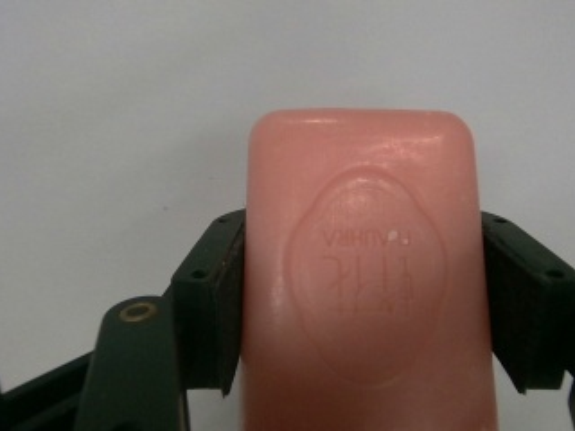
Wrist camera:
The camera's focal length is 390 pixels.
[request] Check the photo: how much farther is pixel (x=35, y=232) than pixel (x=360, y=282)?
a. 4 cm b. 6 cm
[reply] b. 6 cm
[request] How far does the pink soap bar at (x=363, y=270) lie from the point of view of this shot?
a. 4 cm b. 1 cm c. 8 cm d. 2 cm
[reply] c. 8 cm
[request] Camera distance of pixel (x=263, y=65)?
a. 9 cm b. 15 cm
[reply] b. 15 cm
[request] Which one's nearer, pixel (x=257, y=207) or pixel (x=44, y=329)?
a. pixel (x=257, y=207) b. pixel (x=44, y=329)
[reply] a. pixel (x=257, y=207)
